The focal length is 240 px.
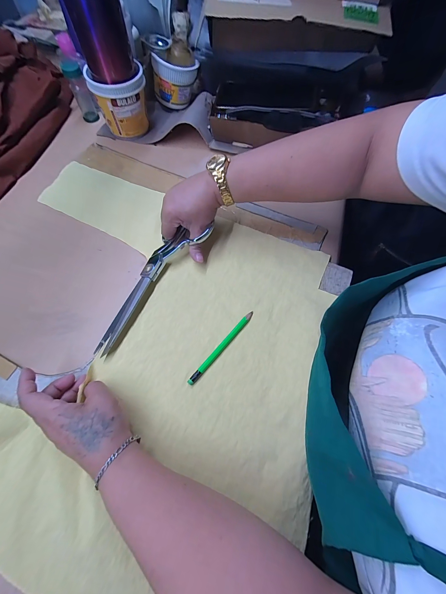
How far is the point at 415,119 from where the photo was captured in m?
0.209

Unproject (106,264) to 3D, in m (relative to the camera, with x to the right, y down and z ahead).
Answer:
(-0.174, -0.048, 0.358)

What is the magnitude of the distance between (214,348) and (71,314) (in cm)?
20.1

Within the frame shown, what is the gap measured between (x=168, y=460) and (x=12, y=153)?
0.516 m

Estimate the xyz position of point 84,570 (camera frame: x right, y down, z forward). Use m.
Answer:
(-0.126, 0.248, 0.218)

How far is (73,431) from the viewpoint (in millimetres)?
216

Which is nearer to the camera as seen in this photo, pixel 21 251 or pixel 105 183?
pixel 21 251

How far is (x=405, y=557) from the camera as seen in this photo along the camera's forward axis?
0.118 m

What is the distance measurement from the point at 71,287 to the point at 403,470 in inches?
15.54

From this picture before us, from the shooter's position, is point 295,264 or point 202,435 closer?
point 202,435

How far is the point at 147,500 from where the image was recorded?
186mm

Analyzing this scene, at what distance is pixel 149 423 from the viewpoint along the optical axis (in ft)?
0.885

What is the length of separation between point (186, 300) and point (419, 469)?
27.4 cm

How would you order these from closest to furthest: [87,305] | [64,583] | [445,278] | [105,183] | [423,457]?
1. [423,457]
2. [445,278]
3. [64,583]
4. [87,305]
5. [105,183]

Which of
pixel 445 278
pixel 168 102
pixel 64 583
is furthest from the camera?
pixel 168 102

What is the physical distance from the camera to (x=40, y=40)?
586mm

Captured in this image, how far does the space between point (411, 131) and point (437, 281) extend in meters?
0.137

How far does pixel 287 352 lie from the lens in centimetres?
30.6

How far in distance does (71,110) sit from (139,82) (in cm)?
19.5

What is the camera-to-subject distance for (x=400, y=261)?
19.22 inches

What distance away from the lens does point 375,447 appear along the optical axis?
158mm

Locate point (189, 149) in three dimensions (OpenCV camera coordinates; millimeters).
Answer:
(-64, -283, 463)

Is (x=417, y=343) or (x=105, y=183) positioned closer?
(x=417, y=343)
